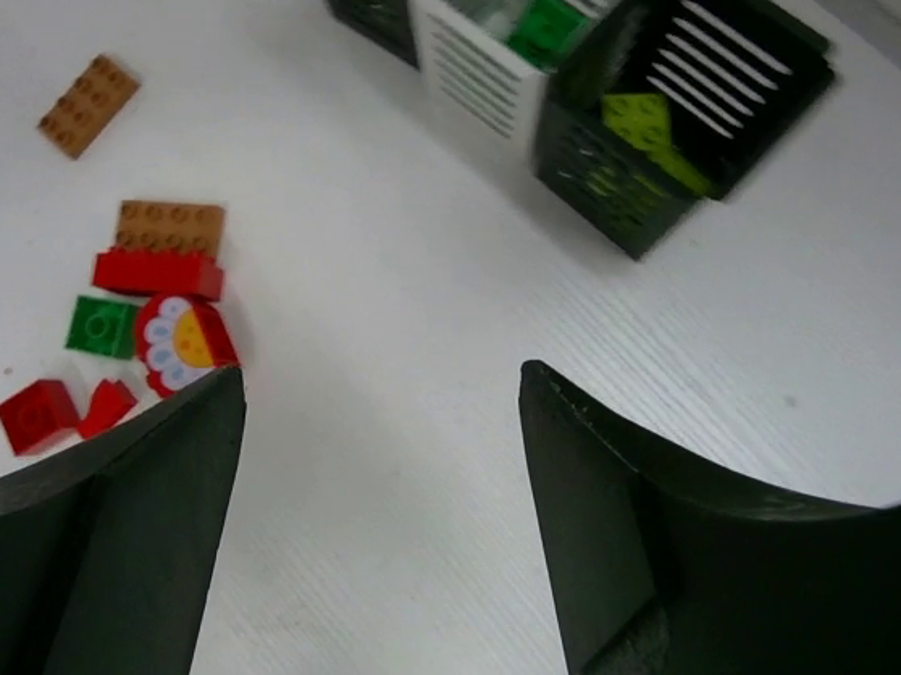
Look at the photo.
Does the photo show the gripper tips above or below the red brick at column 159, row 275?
Below
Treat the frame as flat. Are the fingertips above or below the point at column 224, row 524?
Above
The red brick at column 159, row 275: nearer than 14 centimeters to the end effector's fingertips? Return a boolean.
False
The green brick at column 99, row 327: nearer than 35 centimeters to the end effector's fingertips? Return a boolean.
True
